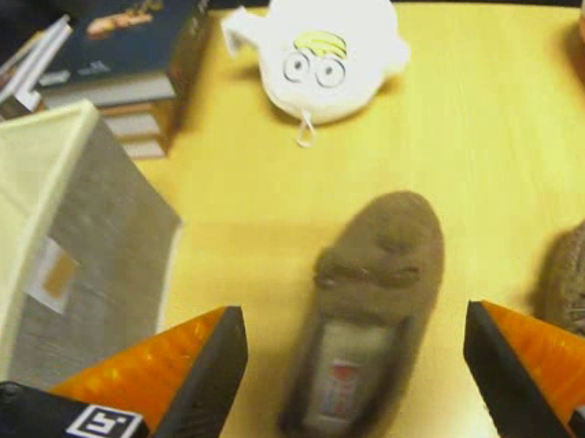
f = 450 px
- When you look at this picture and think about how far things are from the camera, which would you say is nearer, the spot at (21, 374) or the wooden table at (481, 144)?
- The spot at (21, 374)
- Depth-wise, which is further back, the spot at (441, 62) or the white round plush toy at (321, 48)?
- The spot at (441, 62)
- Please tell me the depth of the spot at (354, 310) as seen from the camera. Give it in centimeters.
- 24.6 centimeters
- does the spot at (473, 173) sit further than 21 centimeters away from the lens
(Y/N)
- Y
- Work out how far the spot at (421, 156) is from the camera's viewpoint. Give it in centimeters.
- 41.8 centimeters
